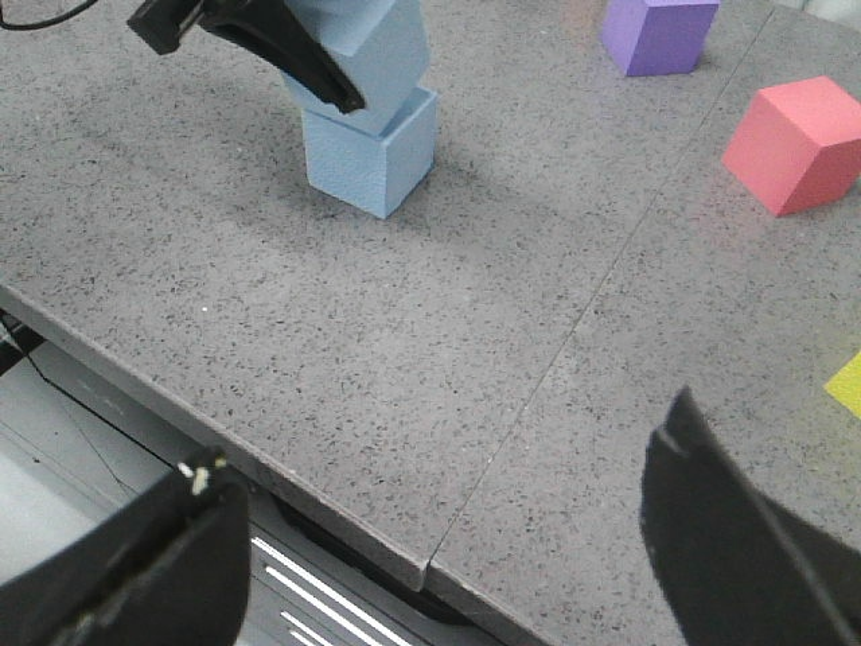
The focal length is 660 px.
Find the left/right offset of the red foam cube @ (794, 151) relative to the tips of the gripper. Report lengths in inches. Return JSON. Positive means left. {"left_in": -9.0}
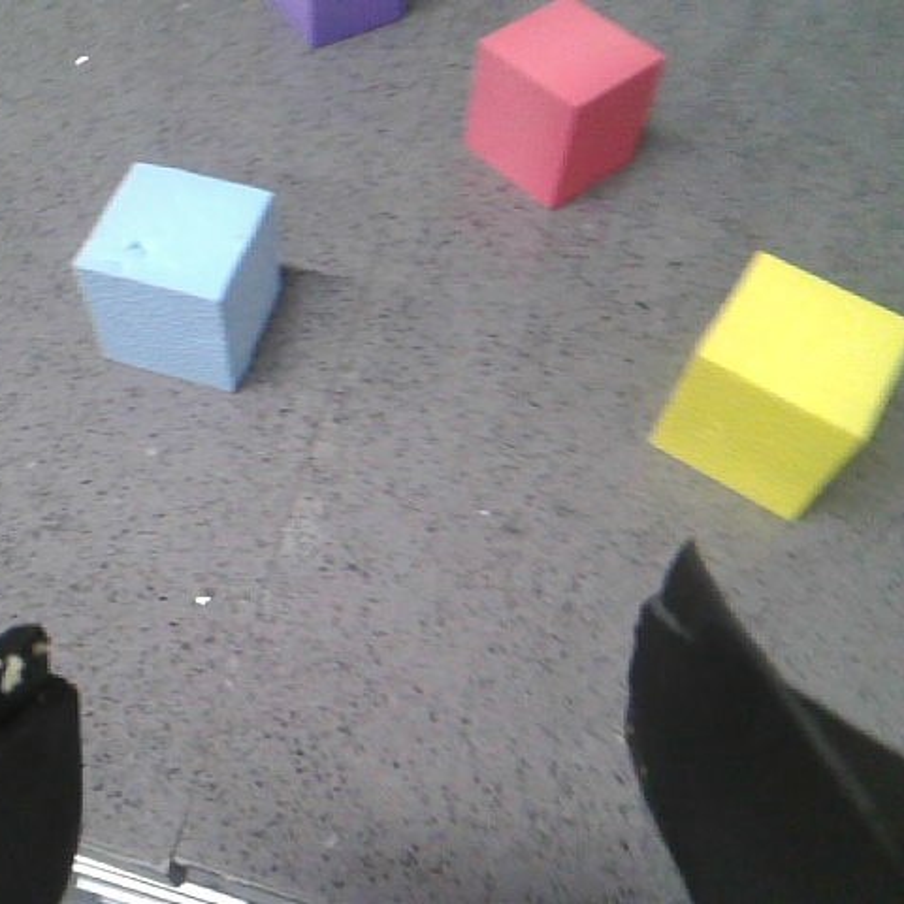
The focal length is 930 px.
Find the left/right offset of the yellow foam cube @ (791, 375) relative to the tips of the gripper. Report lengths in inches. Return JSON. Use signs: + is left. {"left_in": -6.2}
